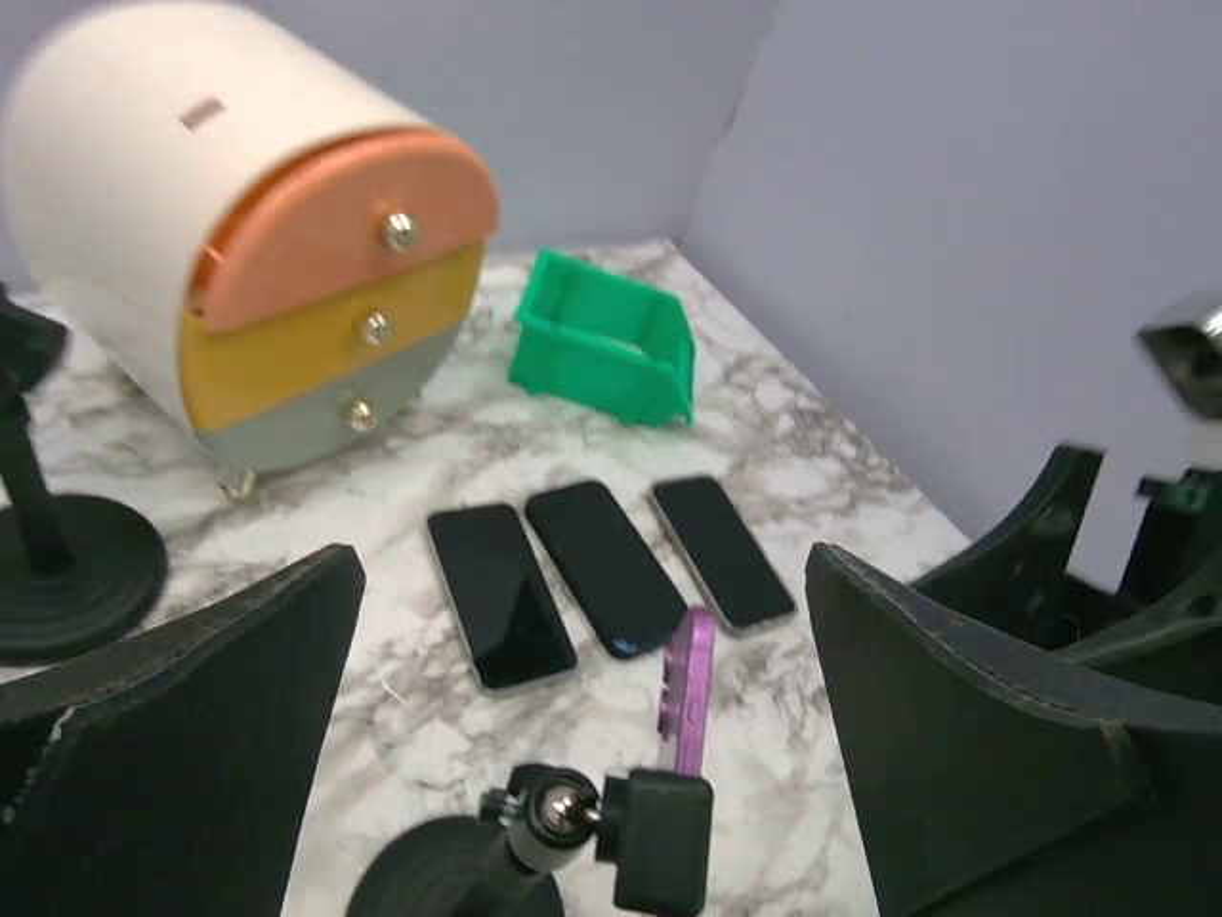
Counting pixel columns from the left edge, does the black phone stand at pixel 83,558 come before the middle column?
yes
Suppose a laser rangefinder on the camera measures both. Which reflection returns sooner, the purple phone at pixel 690,650 or the dark phone at pixel 736,577?
the purple phone
